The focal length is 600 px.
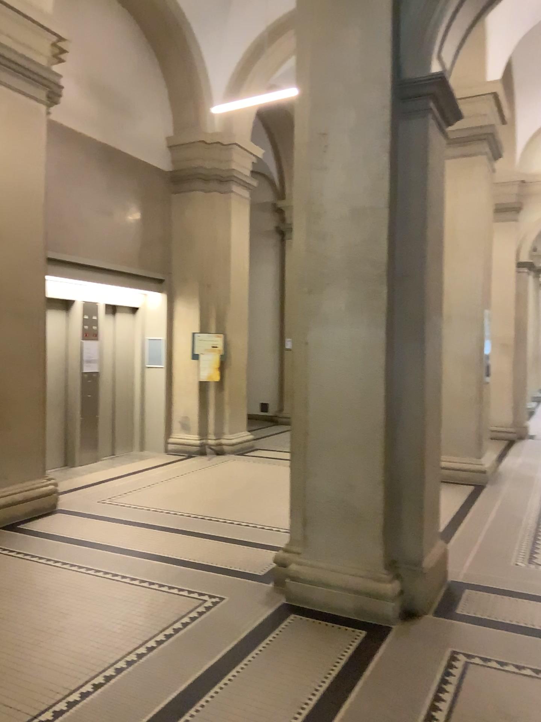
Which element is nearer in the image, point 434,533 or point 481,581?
point 434,533

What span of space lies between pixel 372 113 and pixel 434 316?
1271 millimetres

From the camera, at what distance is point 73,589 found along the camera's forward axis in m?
3.86

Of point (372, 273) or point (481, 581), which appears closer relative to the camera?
point (372, 273)

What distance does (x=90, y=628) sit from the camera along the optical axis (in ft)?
10.9

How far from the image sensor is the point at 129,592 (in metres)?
3.82

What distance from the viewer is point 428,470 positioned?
3676mm

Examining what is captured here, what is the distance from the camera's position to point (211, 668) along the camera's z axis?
294 centimetres

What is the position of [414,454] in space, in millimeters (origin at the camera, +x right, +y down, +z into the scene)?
(883, 615, 3656)

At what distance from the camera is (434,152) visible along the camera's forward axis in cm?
369

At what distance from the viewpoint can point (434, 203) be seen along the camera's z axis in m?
3.67

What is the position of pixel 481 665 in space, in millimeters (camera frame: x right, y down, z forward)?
(1061, 1559, 2996)

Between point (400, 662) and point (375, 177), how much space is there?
2.66 metres

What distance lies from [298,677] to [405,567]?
1.07m

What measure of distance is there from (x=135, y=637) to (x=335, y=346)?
6.52ft

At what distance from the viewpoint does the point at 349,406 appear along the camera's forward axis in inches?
144

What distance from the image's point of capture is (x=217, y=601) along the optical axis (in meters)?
3.72

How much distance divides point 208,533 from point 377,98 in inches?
137

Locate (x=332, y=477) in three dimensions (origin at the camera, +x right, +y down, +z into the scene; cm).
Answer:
(39, 76, 371)

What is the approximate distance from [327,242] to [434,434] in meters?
1.35
